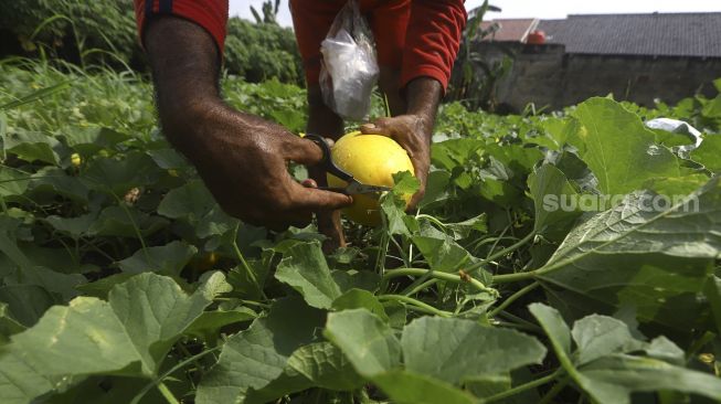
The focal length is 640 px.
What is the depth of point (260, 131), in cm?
71.6
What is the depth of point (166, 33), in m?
0.780
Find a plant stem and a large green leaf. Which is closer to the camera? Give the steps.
Plant stem: pixel (438, 277), depth ≈ 66.3 cm
Large green leaf: pixel (640, 258), depth ≈ 56.7 cm
Comparison: 56.7 < 66.3
Answer: large green leaf
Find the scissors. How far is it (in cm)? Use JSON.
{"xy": [341, 172], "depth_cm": 82.9}
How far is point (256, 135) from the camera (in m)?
0.709
